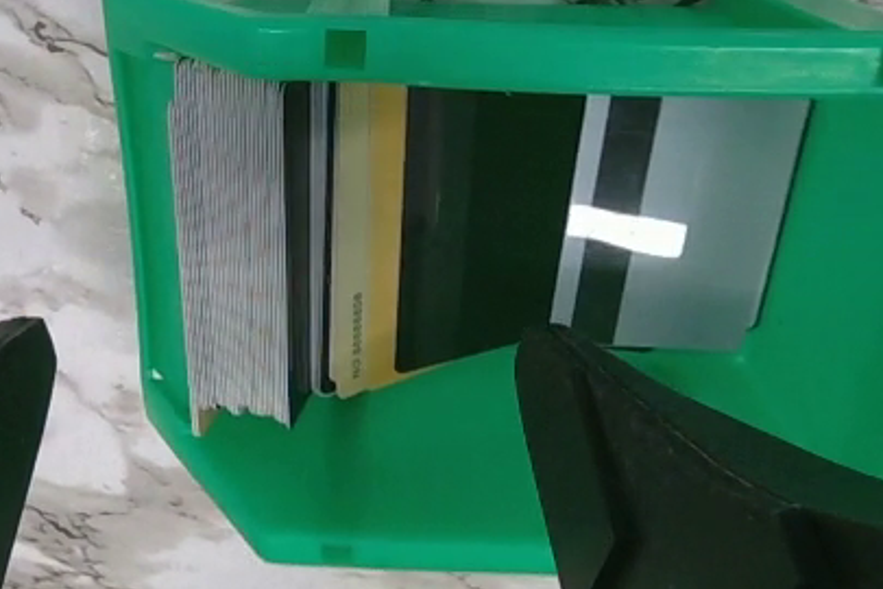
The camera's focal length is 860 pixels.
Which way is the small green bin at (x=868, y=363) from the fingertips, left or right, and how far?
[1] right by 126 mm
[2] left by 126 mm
[1]
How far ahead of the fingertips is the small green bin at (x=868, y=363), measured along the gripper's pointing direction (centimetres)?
1.5 cm
